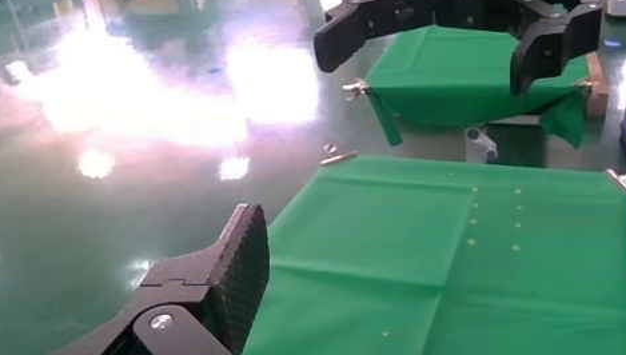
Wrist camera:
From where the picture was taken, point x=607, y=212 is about ninety-six centimetres away.
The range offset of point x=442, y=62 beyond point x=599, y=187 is eighty-three centimetres.
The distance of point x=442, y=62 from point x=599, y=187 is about ninety-three centimetres.
